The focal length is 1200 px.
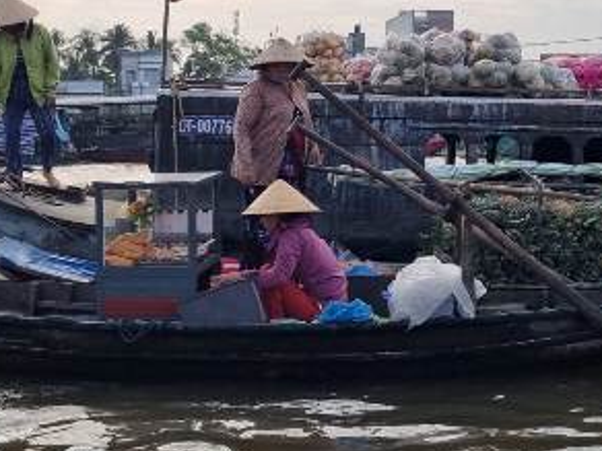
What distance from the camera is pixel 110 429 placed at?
8.24 meters

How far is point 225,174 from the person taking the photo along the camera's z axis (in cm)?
1326

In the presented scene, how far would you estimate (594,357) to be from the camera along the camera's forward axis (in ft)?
30.7

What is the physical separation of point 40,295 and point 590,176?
5790 millimetres

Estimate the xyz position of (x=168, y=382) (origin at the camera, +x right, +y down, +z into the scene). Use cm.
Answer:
(-101, 119, 923)

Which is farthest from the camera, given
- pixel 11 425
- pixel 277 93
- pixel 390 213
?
pixel 390 213

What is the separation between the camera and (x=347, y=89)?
1404 centimetres

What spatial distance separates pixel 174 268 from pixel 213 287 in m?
0.35

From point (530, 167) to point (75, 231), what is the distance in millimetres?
4890

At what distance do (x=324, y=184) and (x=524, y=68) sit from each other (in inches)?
125

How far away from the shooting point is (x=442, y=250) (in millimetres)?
12011

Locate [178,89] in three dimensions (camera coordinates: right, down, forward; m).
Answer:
(-1.38, -1.54, 13.45)

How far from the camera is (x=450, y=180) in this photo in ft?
40.7

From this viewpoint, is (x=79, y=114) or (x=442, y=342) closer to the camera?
(x=442, y=342)

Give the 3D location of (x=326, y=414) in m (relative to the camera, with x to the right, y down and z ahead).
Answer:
(0.18, 1.33, 8.54)

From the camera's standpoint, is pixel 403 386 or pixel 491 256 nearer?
pixel 403 386

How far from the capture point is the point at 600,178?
495 inches

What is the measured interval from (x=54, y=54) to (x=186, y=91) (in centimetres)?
173

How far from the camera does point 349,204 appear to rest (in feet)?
43.3

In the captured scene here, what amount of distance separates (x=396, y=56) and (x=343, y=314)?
611 cm

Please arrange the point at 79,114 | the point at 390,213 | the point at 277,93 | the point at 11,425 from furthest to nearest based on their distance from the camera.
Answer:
the point at 79,114, the point at 390,213, the point at 277,93, the point at 11,425

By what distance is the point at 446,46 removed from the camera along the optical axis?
14.4m
